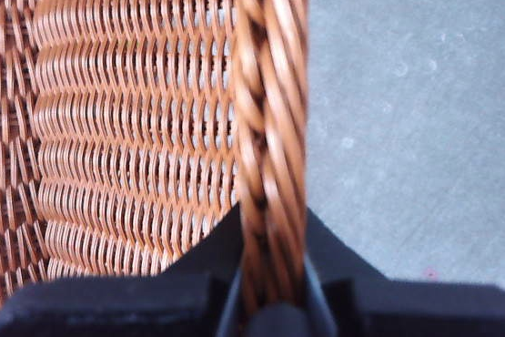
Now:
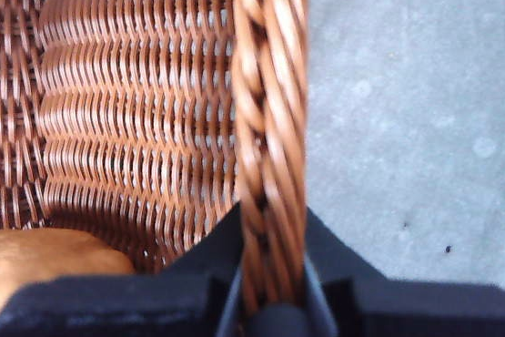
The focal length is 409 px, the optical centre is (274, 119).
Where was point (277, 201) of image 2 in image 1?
moved
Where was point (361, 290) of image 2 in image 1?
on the gripper
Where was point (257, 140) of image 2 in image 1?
moved
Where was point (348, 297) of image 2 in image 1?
on the gripper
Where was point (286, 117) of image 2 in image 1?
moved
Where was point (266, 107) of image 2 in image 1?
moved
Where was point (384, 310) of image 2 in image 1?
on the gripper
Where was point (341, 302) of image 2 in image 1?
on the gripper
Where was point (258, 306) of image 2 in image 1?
on the gripper
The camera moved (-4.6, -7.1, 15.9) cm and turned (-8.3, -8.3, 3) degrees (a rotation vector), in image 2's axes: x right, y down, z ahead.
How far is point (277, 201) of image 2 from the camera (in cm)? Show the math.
Same point in image 1: it moved, so can't triangulate
Depth by eye ≈ 8.4 cm
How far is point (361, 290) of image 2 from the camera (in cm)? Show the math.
Same point in image 1: it moves with the camera, so can't triangulate
Depth by eye ≈ 5.7 cm
